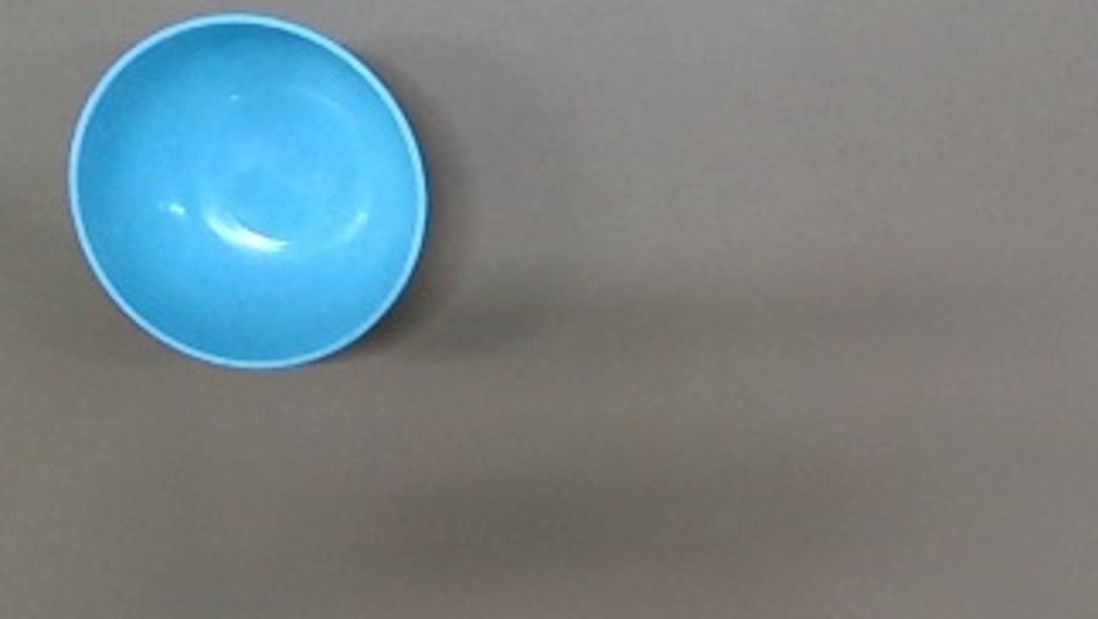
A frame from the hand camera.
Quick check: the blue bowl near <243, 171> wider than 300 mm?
No.

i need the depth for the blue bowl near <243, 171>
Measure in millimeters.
534 mm.

